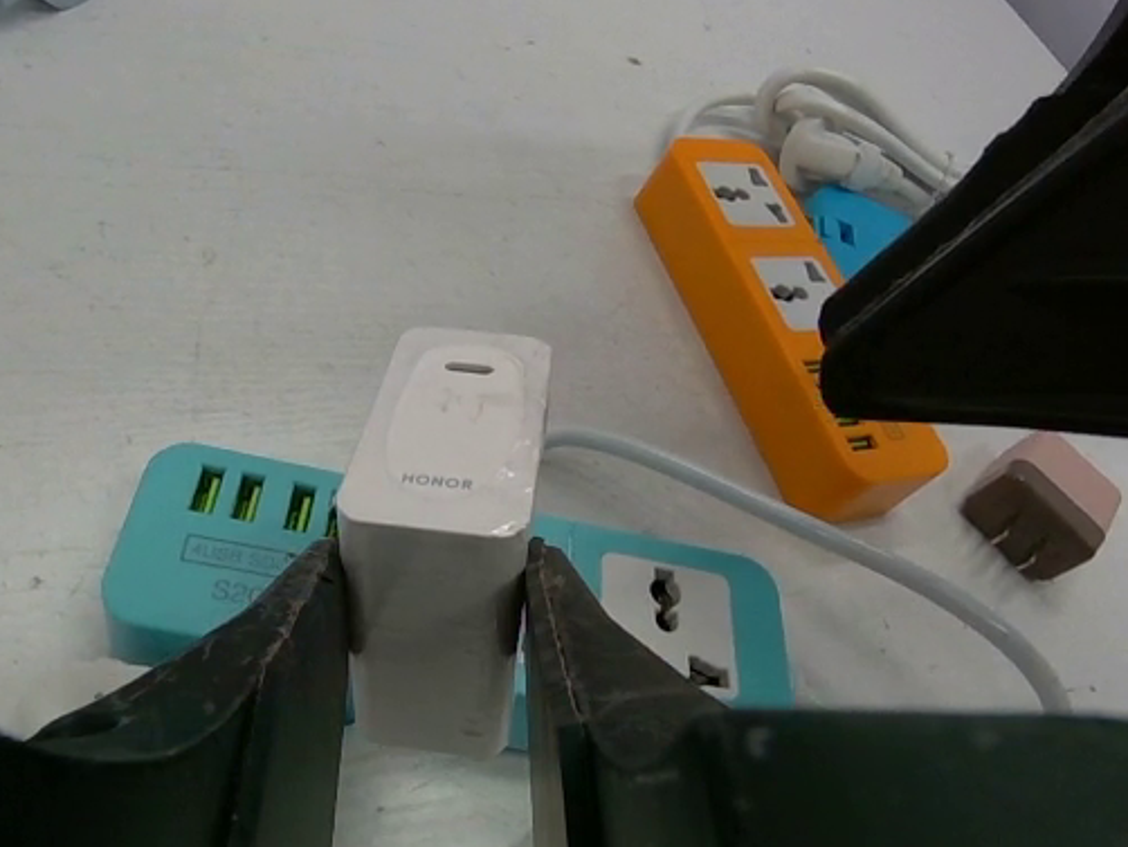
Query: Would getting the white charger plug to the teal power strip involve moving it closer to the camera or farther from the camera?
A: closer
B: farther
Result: B
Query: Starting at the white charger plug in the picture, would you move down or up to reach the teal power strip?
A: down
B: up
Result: A
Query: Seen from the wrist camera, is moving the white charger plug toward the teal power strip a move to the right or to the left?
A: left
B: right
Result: B
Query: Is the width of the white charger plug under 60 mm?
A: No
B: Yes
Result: B
